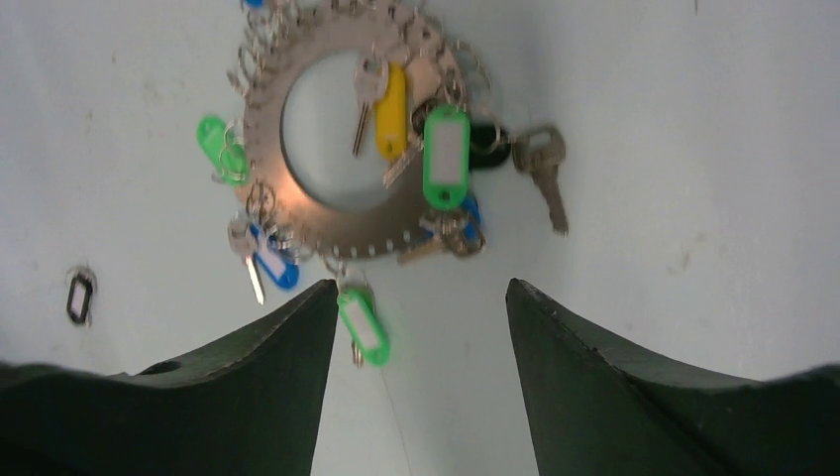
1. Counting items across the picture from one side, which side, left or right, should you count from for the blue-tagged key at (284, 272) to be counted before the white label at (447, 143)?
left
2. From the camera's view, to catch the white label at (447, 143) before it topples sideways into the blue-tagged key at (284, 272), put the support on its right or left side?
left
